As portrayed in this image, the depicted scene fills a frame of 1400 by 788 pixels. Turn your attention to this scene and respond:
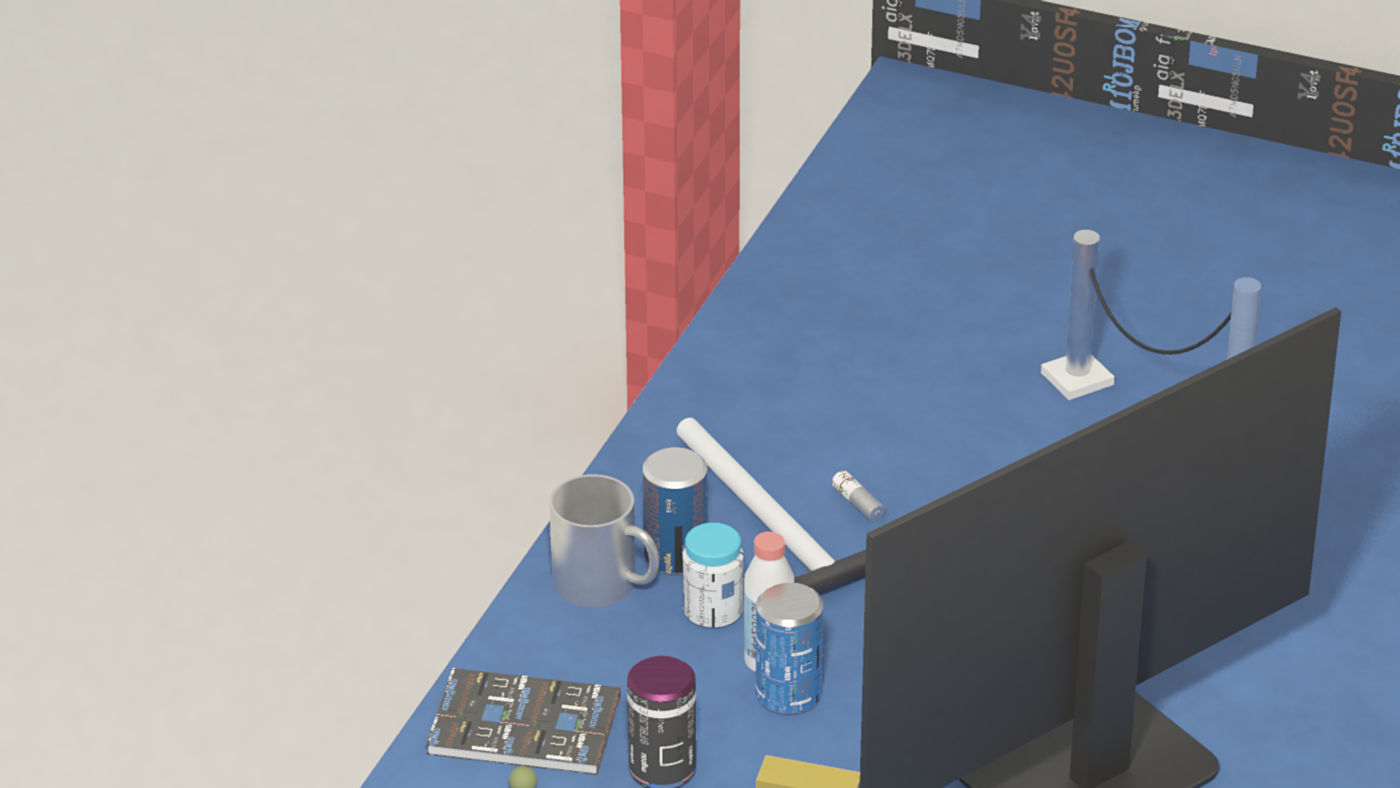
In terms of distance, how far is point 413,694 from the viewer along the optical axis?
17.192 ft

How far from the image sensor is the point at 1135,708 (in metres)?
3.963

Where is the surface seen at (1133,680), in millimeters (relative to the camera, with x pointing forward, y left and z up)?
(3821, -414, -274)

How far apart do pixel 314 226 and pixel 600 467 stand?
6.239 ft

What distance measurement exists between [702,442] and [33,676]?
1.360 m

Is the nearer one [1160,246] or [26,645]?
[1160,246]

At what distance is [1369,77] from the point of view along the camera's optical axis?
4.690 meters

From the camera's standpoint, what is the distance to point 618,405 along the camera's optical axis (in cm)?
573.8

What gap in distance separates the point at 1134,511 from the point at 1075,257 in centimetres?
62.8

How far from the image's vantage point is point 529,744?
3.920 m

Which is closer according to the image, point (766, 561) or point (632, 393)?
point (766, 561)

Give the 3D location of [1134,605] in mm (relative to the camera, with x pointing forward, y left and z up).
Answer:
(3759, -408, -199)

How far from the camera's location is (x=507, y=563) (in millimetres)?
5455

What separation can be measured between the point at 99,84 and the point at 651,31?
59.26 inches

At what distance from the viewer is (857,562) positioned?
4123 millimetres

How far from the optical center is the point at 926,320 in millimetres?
4503

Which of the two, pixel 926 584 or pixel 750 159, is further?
pixel 750 159
